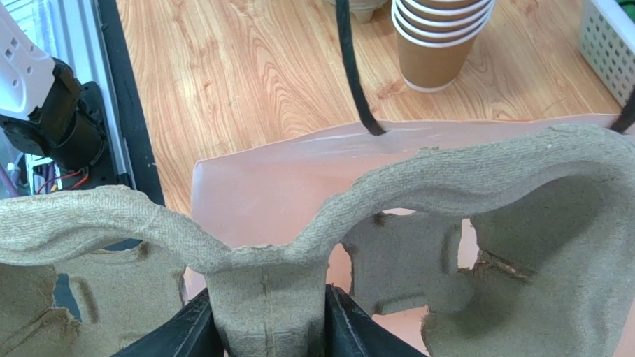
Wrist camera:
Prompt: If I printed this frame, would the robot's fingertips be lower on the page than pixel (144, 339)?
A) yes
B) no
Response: B) no

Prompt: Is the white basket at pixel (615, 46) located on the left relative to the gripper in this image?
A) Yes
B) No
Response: B) No

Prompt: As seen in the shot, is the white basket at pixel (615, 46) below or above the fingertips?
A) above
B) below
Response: A) above

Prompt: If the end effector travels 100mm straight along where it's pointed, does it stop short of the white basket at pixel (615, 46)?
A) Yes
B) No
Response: A) Yes

